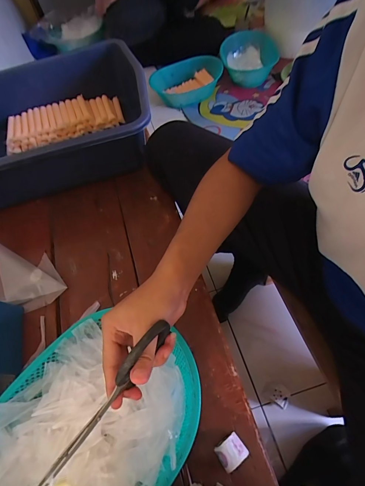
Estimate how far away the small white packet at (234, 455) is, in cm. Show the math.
Edges: (220, 462), (243, 442)
True span ~ 4.1 cm
Apparent span = sqrt((243 - 220)**2 + (462 - 442)**2) = 30 px
Focal length ~ 290 px
Depth = focal length * true span / apparent span = 290 * 4.1 / 30 = 39.6 cm
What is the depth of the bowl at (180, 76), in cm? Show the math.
Edges: (150, 87), (222, 63)
True span ~ 34.0 cm
Apparent span = sqrt((222 - 150)**2 + (87 - 63)**2) = 76 px
Depth = focal length * true span / apparent span = 290 * 34.0 / 76 = 129.7 cm
